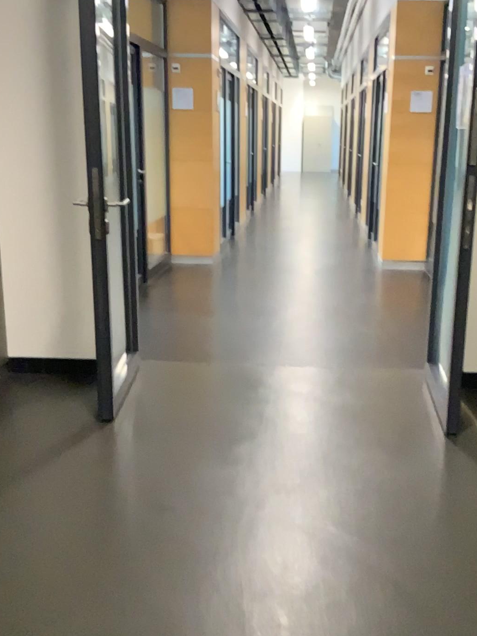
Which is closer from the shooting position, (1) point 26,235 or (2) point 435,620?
(2) point 435,620

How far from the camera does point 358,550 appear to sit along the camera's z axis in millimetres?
2537

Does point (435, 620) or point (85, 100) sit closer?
point (435, 620)

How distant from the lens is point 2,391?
4079 mm

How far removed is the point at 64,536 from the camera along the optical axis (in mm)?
2633

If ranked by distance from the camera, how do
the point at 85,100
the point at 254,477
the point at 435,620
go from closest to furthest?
the point at 435,620, the point at 254,477, the point at 85,100

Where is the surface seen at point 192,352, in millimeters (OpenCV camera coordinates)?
(-285, 218, 4660)

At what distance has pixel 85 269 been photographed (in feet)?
13.7

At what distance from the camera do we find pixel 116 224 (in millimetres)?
4162

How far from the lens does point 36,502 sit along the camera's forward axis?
2.88 metres

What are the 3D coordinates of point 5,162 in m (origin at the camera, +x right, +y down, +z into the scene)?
(-1.25, -0.84, 4.06)

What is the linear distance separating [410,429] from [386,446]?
0.83 ft

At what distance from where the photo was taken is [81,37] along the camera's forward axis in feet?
12.6

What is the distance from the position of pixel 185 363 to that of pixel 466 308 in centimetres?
169

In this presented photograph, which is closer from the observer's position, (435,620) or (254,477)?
(435,620)

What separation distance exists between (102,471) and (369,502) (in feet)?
3.63

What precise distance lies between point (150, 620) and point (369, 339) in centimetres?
304

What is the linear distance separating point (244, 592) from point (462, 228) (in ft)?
7.53

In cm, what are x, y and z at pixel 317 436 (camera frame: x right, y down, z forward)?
(37, 55, 348)

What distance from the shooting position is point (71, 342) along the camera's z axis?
4.29 m

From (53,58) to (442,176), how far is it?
216 cm

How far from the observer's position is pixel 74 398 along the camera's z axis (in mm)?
3970

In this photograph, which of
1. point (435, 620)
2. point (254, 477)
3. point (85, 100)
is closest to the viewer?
point (435, 620)
